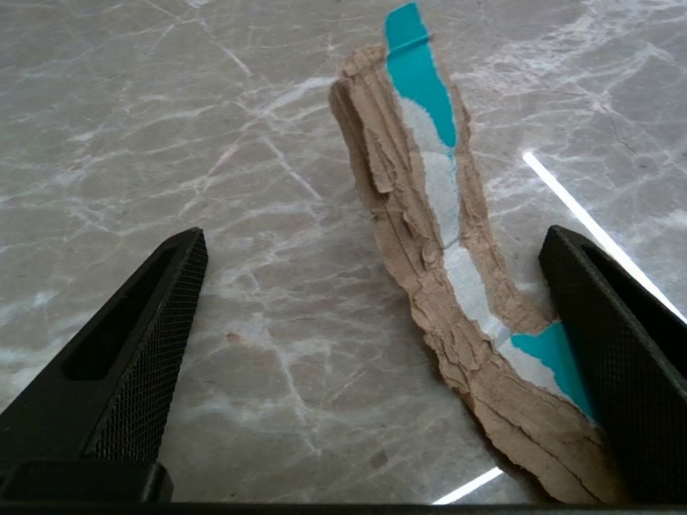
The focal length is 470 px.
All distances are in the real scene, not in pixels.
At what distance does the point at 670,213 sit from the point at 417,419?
109 mm

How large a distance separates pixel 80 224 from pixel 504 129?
0.152 m

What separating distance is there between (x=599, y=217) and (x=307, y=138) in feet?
0.337

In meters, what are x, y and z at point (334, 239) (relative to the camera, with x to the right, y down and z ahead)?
(-0.003, -0.006, 0.148)

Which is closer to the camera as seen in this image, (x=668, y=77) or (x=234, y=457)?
(x=234, y=457)

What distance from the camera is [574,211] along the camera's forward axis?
0.153 meters

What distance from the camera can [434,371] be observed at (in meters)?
0.123

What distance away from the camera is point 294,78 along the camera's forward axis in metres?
0.192

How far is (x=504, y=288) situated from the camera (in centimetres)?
12.8

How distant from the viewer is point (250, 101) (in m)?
0.185

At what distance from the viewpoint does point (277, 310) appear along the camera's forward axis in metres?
0.135

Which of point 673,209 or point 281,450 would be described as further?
point 673,209

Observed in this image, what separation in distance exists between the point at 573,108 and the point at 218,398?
0.163m

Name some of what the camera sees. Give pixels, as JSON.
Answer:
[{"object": "grey marble counter", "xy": [54, 178]}]

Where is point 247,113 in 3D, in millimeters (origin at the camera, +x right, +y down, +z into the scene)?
(-37, -56, 181)

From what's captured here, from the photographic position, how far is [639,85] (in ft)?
0.611

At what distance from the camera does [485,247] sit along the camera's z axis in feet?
0.419
